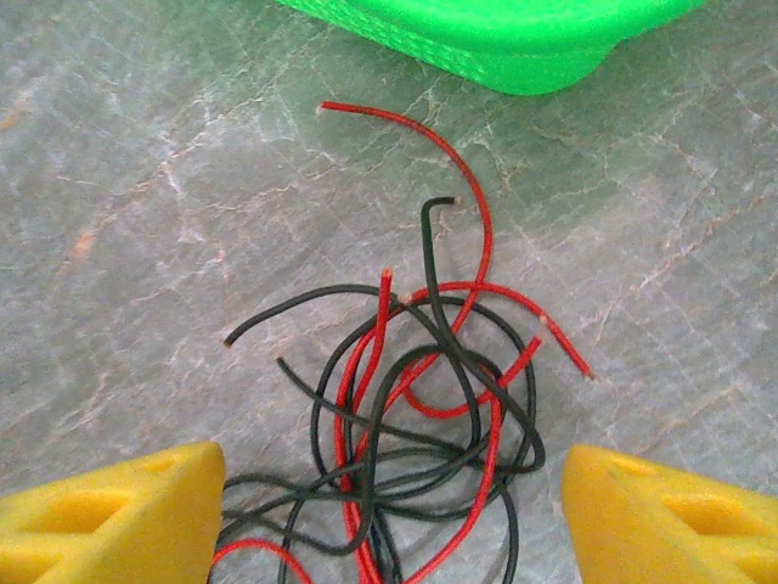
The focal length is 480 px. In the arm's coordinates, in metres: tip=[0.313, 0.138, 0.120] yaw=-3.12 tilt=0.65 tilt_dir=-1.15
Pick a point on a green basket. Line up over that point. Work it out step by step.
Green basket: pixel (519, 48)
Going straight down, the gripper lands at: (466, 410)
Offset right in the picture ≈ 0.026 m
Offset up in the picture ≈ 0.093 m
Picture right, in the arm's axes = (cos(yaw), sin(yaw)) = (cos(-3.12), sin(-3.12)) = (-1.000, -0.022)
Picture up, in the arm's axes = (-sin(yaw), cos(yaw)) = (0.022, -1.000)
Move = offset right × picture right + offset up × picture up = 0.026 × (-1.000, -0.022) + 0.093 × (0.022, -1.000) = (-0.024, -0.094) m
Target = tip + move = (0.313, 0.138) + (-0.024, -0.094) = (0.289, 0.044) m
Length of the move = √((-0.024)² + (-0.094)²) = 0.097 m
Lined up before moving (within 0.02 m)? 0.097 ≥ 0.02, so no
